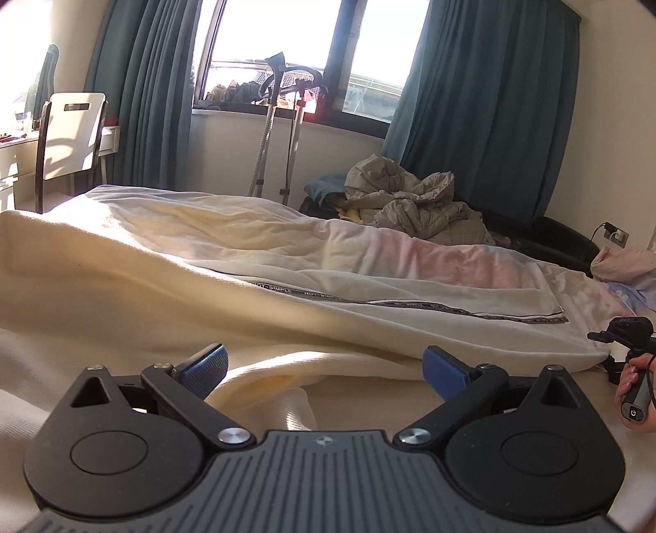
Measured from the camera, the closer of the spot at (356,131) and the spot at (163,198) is the spot at (163,198).
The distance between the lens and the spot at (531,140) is 1.48 meters.
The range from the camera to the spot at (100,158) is 1.27 meters.
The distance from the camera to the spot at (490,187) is 1.62 meters.
